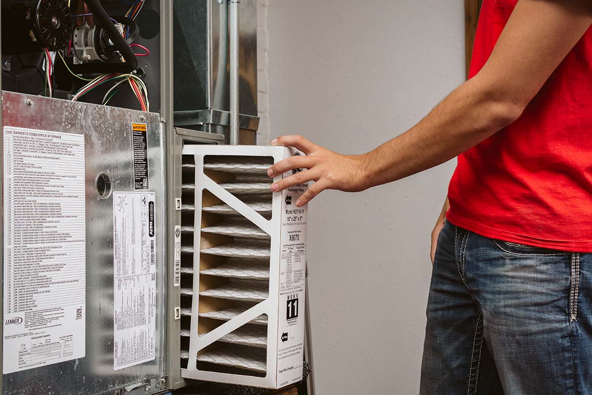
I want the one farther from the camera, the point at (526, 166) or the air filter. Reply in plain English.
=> Between the point at (526, 166) and the air filter, the more distant from the lens is the air filter.
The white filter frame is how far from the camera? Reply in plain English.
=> The depth of the white filter frame is 1.39 meters.
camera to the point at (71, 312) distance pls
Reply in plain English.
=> The picture puts the point at (71, 312) at a depth of 1.26 meters.
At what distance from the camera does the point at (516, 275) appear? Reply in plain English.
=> From where the picture was taken, the point at (516, 275) is about 1.20 meters away.
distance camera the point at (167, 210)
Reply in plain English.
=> The camera sees the point at (167, 210) at a depth of 1.42 meters.
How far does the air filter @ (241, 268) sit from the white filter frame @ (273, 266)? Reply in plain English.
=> The distance of the white filter frame @ (273, 266) from the air filter @ (241, 268) is about 0.10 meters.
